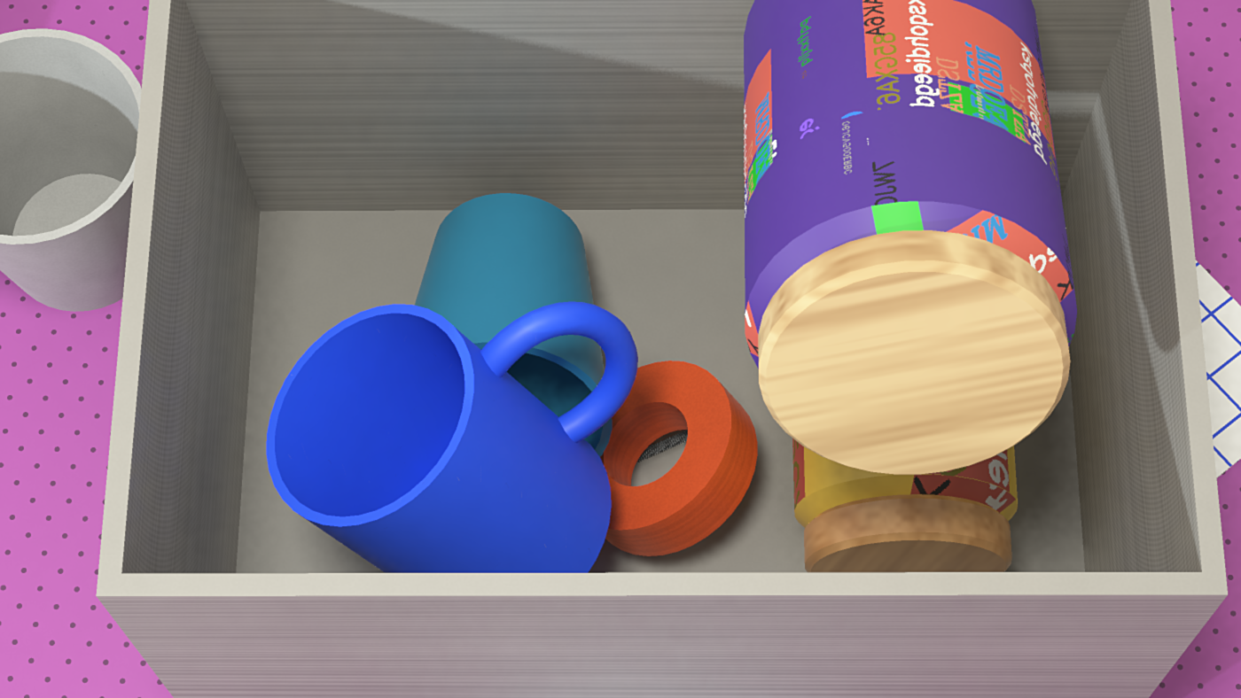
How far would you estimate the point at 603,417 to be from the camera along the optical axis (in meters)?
0.749

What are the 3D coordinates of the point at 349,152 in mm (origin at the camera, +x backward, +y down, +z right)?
(-823, -67, -93)

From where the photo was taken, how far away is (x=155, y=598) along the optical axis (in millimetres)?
640

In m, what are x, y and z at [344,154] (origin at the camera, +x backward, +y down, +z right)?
(-0.824, -0.067, -0.095)

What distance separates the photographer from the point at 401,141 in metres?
0.815

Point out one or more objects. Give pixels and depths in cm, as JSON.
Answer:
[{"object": "jar", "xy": [903, 228], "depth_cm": 60.9}, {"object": "mug", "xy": [405, 417], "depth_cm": 76.7}]

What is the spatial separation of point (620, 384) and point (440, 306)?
2.77 inches

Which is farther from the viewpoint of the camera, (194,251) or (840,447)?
(194,251)

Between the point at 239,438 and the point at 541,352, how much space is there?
0.130 m

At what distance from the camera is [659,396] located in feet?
2.634

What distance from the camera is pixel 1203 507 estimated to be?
64.3 centimetres

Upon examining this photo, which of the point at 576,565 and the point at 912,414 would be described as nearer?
the point at 912,414

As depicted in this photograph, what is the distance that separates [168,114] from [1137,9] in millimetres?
290

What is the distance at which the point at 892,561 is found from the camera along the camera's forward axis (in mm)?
765

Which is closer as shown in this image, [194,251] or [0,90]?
[194,251]

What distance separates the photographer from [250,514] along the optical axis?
0.822 metres

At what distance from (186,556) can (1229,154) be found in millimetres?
405

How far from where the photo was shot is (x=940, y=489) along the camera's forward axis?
0.750m
